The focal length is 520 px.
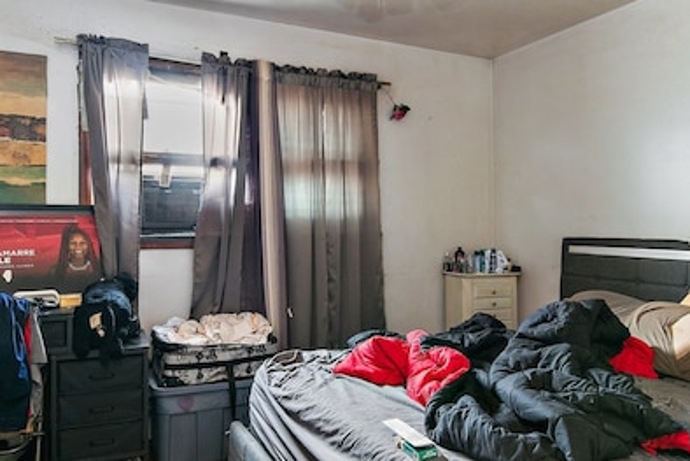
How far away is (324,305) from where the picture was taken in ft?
11.6

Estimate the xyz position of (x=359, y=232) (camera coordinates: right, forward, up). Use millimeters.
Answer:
(109, 3699, -10)

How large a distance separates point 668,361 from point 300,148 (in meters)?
2.40

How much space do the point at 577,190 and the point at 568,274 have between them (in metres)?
0.58

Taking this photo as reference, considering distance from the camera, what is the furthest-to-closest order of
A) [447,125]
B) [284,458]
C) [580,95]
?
[447,125], [580,95], [284,458]

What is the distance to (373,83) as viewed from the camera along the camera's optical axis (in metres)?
3.77

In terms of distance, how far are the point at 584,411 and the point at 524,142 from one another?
9.29 ft

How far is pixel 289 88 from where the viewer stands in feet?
11.5

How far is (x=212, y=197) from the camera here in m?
3.29

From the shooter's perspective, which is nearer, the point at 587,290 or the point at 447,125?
the point at 587,290

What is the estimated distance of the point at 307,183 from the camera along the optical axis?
353cm

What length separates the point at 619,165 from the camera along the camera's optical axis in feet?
10.8

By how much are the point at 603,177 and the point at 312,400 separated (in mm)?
2484

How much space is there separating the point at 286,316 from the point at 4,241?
1.65 metres

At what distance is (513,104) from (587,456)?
3242 millimetres

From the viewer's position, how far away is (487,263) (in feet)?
13.0

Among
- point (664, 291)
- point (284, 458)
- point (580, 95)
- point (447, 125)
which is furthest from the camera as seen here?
point (447, 125)

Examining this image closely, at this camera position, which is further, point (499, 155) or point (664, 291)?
point (499, 155)

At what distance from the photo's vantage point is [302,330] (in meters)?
3.45

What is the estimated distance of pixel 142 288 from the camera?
3.20m

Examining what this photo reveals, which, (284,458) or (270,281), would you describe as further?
(270,281)

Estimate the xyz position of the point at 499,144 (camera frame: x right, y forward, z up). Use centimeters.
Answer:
(127, 422, 70)

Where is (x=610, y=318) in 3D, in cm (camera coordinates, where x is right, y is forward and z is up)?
(118, 231, -39)
